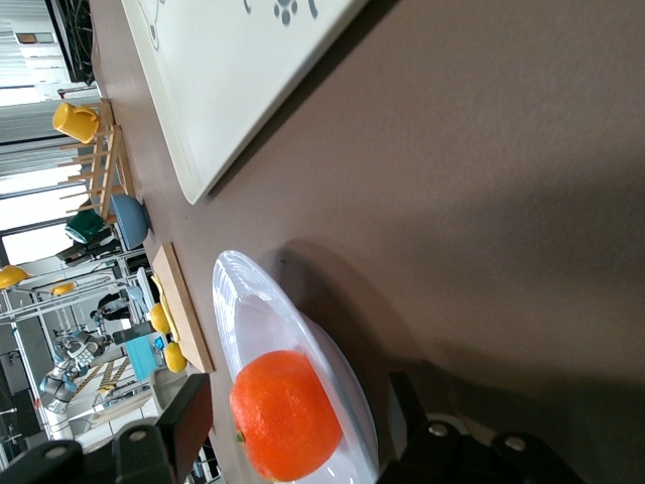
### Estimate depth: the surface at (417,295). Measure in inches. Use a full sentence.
From where the picture was taken, the surface at (417,295) is about 6.0 in away.

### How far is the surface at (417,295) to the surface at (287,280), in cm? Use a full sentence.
The surface at (417,295) and the surface at (287,280) sit about 12.6 cm from each other.

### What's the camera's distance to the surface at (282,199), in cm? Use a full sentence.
The surface at (282,199) lies at roughly 23.5 cm from the camera.

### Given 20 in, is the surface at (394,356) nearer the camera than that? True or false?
True

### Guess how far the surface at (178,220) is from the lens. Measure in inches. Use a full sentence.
The depth of the surface at (178,220) is 22.1 in.

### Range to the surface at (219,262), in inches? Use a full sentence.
Relative to the camera, the surface at (219,262) sits at a depth of 10.1 in.

